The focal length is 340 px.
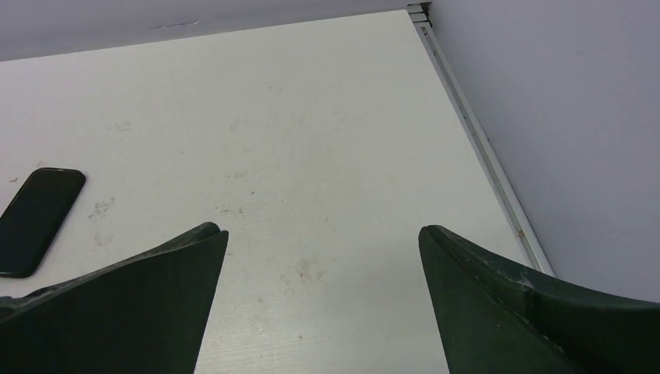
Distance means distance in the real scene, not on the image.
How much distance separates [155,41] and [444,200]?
588mm

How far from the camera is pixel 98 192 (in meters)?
0.458

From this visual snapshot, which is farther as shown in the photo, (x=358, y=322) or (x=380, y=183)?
(x=380, y=183)

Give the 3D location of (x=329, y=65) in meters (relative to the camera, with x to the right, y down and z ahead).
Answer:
(0.004, -0.205, 0.573)

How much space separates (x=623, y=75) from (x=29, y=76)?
33.34 inches

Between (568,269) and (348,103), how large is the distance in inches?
14.29

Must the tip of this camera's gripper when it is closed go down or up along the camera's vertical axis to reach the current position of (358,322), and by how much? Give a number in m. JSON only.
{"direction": "down", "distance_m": 0.128}

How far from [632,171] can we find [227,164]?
0.452 meters

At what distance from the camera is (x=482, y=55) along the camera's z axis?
51.1 cm

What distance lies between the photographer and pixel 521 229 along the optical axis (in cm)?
41.6

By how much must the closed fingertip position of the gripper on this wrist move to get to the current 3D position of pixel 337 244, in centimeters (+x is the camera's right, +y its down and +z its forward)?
(1.5, 5.2, 26.0)

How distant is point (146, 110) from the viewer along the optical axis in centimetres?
53.5

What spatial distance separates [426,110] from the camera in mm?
514

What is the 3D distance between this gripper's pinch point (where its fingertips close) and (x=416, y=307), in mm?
266

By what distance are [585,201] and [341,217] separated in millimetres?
269

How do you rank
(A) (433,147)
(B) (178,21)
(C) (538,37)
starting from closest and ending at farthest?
1. (C) (538,37)
2. (A) (433,147)
3. (B) (178,21)

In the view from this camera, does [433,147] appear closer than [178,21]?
Yes

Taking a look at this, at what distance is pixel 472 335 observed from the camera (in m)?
0.098

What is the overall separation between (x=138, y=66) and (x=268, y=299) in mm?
482

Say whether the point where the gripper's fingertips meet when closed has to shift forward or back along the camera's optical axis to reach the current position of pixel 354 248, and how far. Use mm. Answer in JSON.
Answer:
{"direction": "forward", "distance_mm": 256}

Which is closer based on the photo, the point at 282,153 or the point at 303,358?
the point at 303,358

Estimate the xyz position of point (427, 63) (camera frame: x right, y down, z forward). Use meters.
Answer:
(0.169, -0.207, 0.567)

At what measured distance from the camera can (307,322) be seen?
1.195 feet

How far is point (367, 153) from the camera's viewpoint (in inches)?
18.76

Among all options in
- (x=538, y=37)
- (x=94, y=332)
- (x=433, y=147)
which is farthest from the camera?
(x=433, y=147)

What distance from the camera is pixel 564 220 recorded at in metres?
0.389

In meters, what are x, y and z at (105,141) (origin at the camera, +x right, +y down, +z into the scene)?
(-0.335, -0.068, 0.505)
